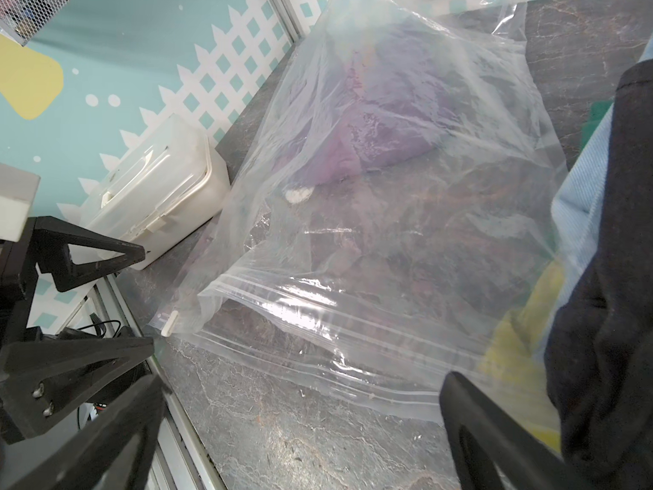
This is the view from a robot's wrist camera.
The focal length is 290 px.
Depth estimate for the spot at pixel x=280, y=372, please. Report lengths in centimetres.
33.2
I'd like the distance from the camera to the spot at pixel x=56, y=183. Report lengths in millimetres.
500
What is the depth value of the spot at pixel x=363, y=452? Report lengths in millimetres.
265
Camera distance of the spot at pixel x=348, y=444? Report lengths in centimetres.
27.3
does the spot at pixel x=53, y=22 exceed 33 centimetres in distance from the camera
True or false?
true
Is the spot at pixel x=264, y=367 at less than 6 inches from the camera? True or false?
false
